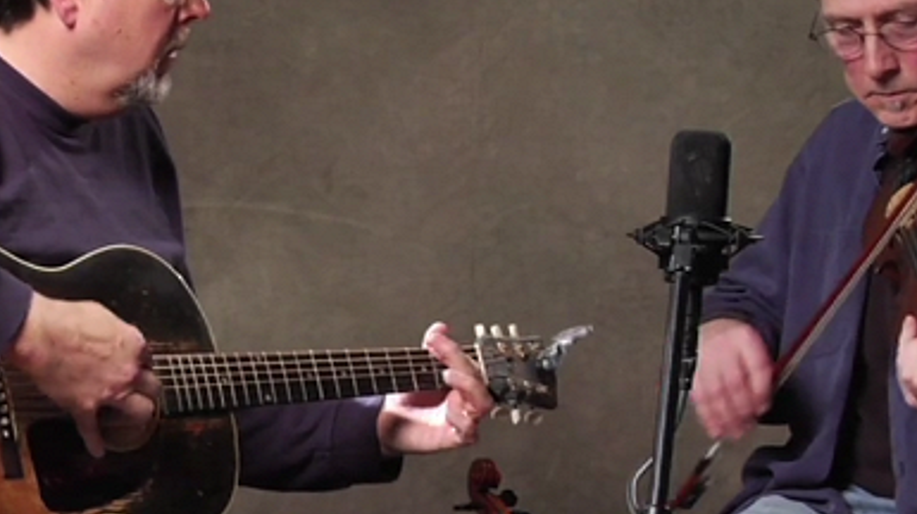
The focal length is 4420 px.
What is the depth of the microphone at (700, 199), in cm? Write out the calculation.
Edges: (697, 129), (698, 286)
Physical size across the view ≈ 17.3 cm
Size in the image = √((698 - 697)² + (286 - 129)²) = 157 px
Distance from the camera = focal length × physical size / size in the image = 4420 × 17.3 / 157 = 487.0 cm
